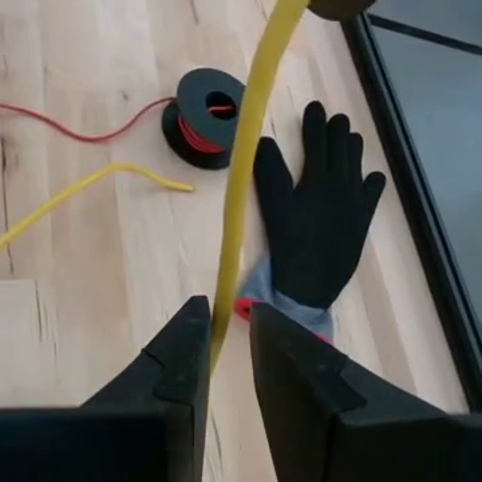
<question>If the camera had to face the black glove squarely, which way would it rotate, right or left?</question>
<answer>Right</answer>
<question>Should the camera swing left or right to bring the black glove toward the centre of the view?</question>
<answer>Right</answer>
